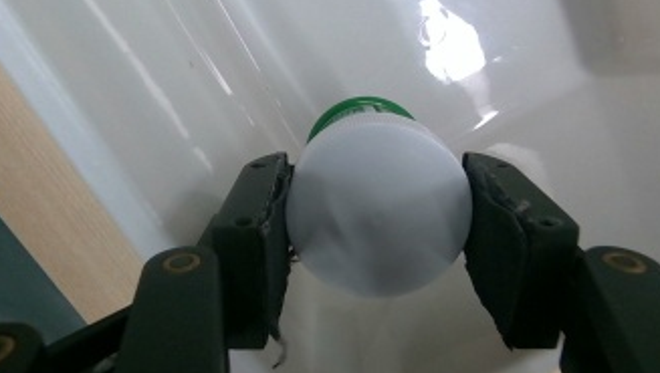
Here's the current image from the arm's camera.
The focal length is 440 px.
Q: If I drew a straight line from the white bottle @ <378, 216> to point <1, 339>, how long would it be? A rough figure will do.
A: ~6 cm
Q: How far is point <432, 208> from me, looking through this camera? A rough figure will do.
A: ~9 cm
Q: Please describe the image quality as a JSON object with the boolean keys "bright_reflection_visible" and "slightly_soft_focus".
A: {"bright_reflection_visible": true, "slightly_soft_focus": true}
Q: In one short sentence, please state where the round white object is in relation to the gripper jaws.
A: The round white object is between the two gripper jaws.
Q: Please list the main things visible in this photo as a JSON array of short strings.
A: ["black gripper jaws", "container with a round white top and a green part", "glossy white surface", "light wood-coloured surface", "dark teal area"]
